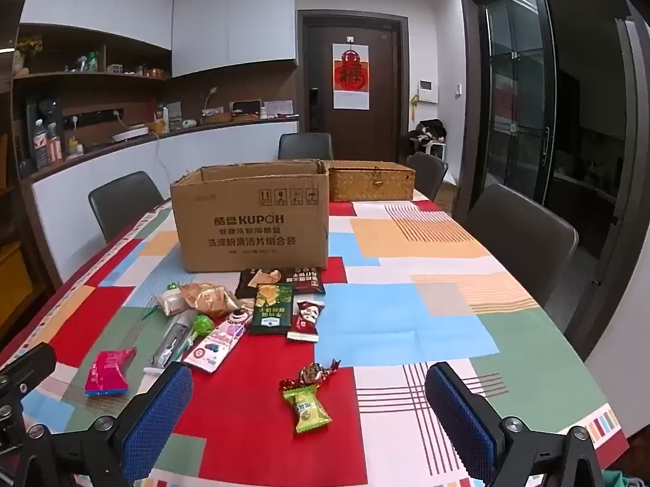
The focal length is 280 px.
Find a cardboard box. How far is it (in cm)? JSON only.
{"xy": [253, 215], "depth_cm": 38.5}
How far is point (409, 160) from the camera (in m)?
1.10
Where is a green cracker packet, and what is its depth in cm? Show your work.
Location: (273, 304)
Edge pixels: (253, 308), (292, 309)
Size in the image = √((292 - 253)² + (309 - 308)²) = 39 px
Real size ≈ 4.8 cm
Distance from the camera = focal length × real size / size in the image = 280 × 4.8 / 39 = 34.5 cm
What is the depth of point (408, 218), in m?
0.64
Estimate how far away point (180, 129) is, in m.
1.88
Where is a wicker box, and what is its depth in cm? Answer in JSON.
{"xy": [354, 180], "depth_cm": 72.2}
